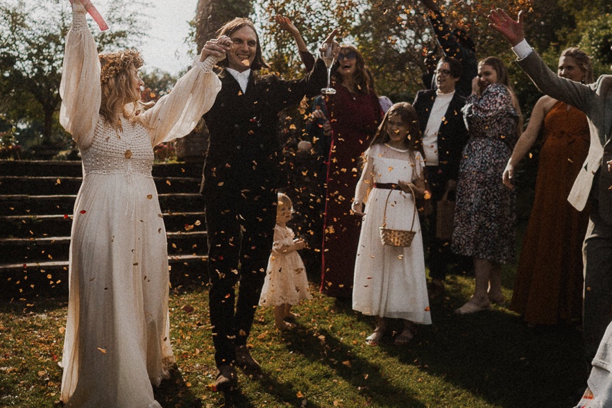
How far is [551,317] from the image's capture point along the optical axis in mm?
5821

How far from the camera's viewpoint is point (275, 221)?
5.56m

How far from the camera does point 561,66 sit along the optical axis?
5.70m

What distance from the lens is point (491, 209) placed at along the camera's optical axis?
6527mm

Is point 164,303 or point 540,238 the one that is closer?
point 164,303

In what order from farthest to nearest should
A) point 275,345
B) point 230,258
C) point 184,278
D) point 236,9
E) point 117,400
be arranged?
point 236,9, point 184,278, point 275,345, point 230,258, point 117,400

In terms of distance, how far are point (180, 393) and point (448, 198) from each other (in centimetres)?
365

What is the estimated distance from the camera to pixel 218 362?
4.91 meters

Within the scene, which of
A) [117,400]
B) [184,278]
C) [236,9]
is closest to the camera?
[117,400]

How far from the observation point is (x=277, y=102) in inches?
203

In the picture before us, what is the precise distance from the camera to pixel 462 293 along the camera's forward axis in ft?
24.3

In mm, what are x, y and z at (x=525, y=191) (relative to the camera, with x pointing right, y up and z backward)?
(3870, 232, -11513)

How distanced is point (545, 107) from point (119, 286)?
4125 millimetres

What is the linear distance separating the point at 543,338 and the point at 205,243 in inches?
211

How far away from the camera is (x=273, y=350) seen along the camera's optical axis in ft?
18.9

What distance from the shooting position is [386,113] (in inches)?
238

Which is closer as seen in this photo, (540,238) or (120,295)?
(120,295)

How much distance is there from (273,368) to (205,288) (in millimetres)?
3426

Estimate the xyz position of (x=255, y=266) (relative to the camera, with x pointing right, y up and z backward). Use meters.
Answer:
(-0.36, -0.47, -5.08)

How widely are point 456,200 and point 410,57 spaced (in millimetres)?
13729

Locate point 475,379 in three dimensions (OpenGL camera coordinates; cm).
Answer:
(126, -131, -488)

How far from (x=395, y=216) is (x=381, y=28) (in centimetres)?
1526

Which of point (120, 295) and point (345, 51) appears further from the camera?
point (345, 51)
